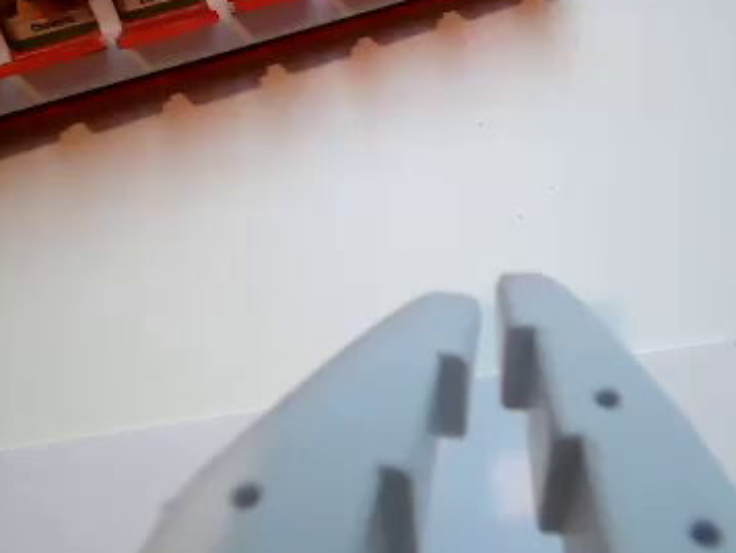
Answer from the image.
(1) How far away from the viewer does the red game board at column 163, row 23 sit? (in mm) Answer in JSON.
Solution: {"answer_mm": 212}
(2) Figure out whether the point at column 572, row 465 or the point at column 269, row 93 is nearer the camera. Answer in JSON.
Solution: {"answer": "point at column 572, row 465"}
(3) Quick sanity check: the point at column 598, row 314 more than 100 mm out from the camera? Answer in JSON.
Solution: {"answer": true}
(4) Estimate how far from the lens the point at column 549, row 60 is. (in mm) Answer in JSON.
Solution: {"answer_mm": 240}
